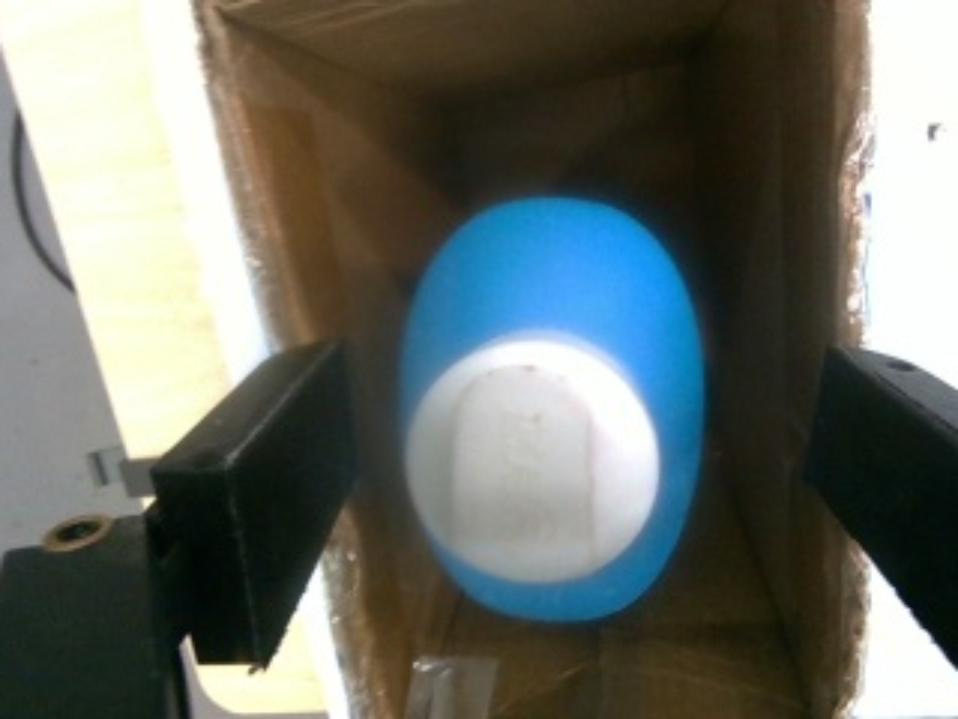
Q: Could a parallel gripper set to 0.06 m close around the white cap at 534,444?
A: yep
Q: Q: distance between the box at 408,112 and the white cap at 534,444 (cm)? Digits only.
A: 15.4
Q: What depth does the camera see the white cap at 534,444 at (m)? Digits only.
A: 0.074
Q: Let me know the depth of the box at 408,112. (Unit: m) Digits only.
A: 0.197
